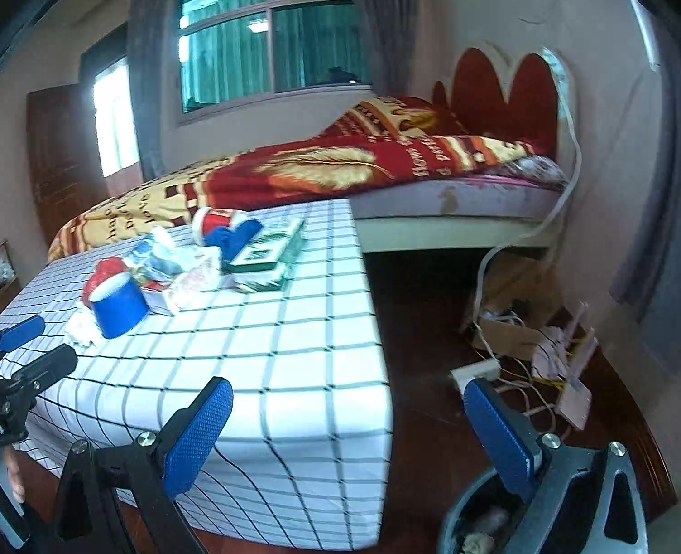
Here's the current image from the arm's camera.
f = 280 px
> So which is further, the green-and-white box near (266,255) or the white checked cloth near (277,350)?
The green-and-white box
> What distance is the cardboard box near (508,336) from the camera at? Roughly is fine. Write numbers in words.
Sixty-seven centimetres
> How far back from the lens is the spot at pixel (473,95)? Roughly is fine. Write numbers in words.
One hundred eight centimetres
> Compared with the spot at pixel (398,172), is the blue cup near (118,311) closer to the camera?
Yes
